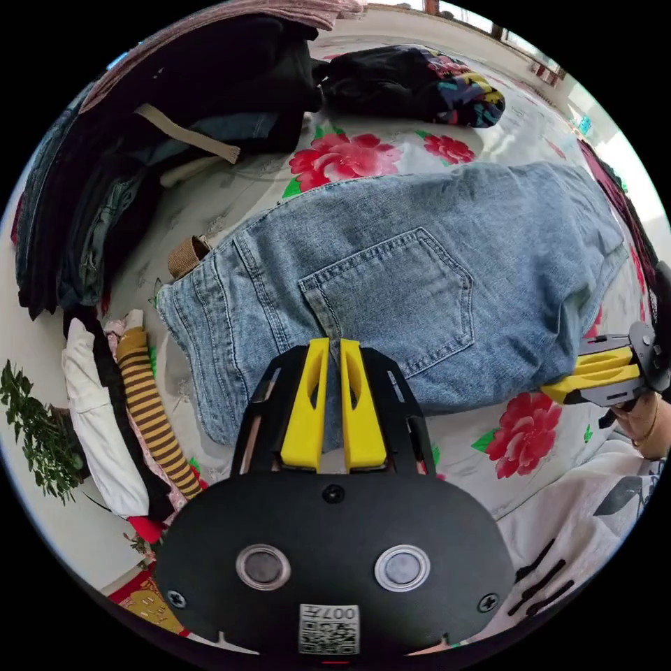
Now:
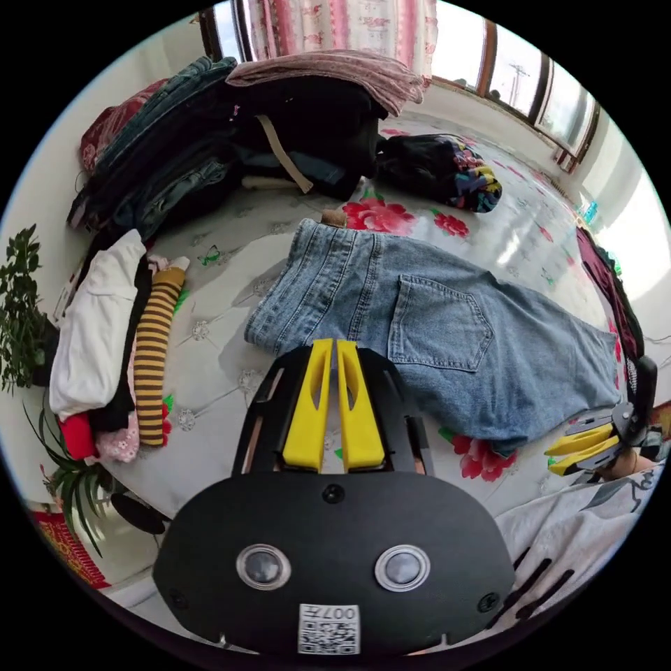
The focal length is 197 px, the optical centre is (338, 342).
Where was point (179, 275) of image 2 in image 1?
[137, 335]
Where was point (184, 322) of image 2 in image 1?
[167, 384]
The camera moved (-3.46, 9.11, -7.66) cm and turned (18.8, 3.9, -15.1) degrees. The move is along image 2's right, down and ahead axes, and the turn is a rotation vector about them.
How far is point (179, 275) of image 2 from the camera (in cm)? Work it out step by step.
Match in image 1: (137, 335)
Lens distortion: too large to triangulate
Estimated depth: about 26.4 cm
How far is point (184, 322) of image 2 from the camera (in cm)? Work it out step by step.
Match in image 1: (167, 384)
Lens distortion: too large to triangulate
Estimated depth: about 26.2 cm
